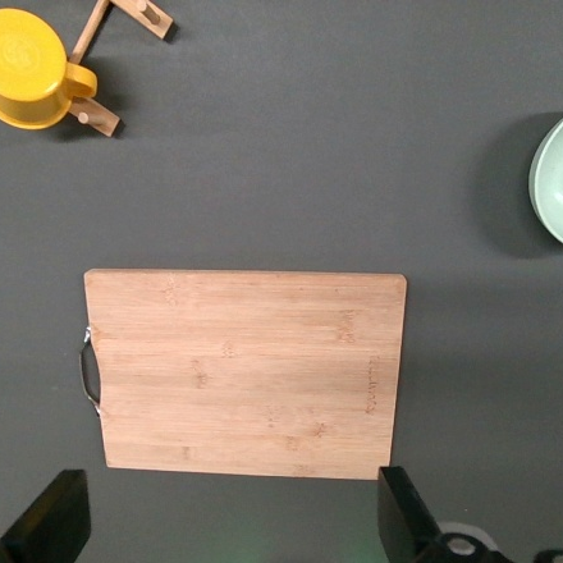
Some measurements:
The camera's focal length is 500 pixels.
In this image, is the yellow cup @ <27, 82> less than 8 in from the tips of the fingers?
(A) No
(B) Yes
(A)
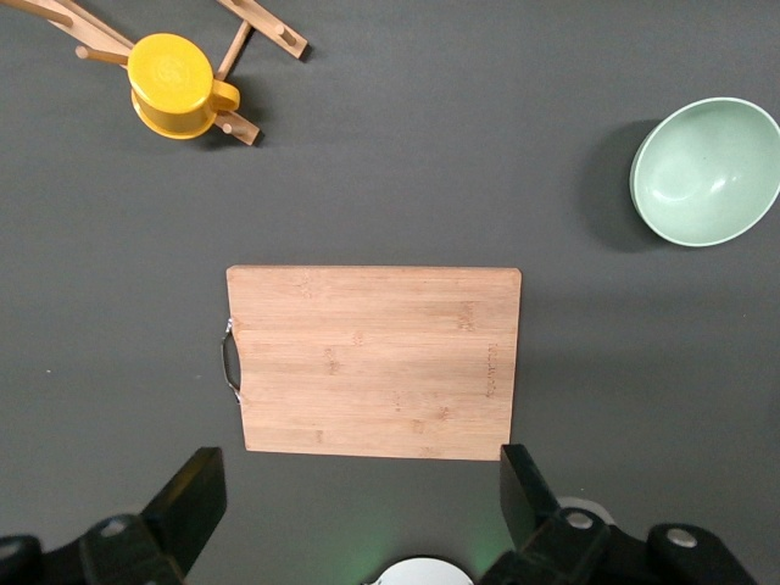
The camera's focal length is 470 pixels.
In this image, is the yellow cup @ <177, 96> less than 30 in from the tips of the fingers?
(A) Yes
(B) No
(A)
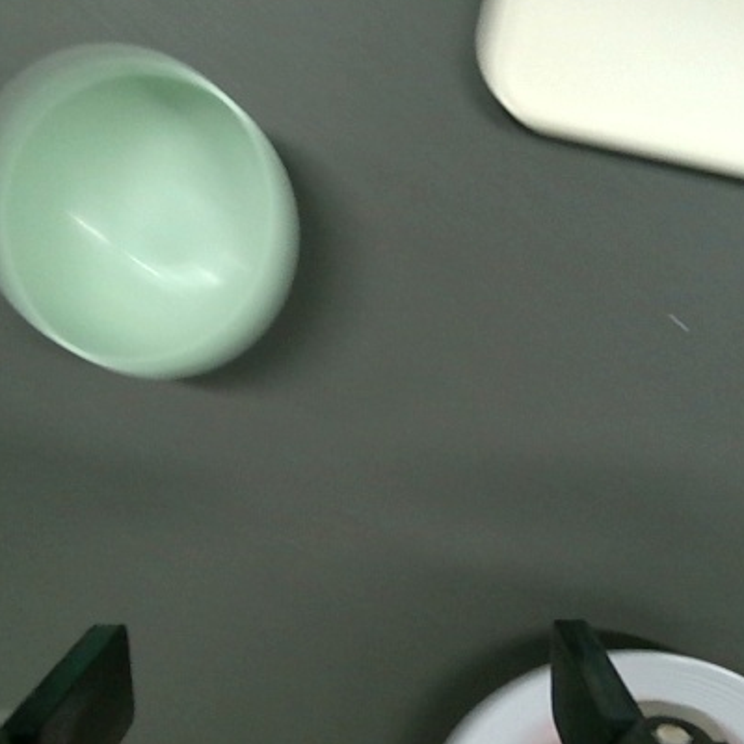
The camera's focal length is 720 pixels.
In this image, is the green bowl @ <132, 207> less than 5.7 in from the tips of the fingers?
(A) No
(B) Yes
(A)
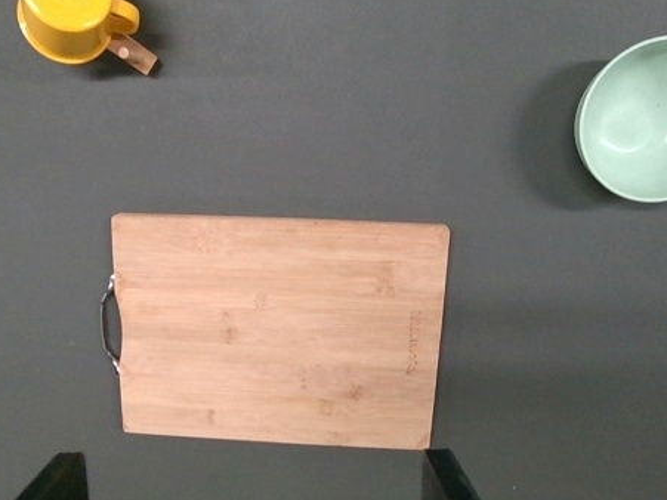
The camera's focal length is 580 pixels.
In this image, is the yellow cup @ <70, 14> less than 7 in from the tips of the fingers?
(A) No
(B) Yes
(A)
